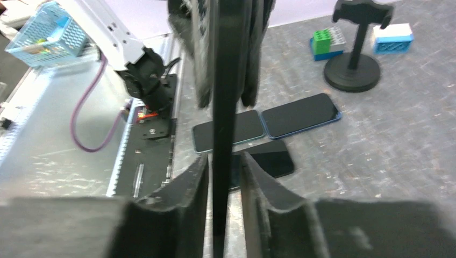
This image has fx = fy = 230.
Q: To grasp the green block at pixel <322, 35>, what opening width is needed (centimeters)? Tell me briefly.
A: To grasp the green block at pixel <322, 35>, the gripper must open about 3.7 cm.
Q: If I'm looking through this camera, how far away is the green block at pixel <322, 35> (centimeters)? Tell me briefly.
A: The green block at pixel <322, 35> sits 51.1 cm from the camera.
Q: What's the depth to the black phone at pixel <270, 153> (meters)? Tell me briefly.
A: The black phone at pixel <270, 153> is at a depth of 0.433 m.
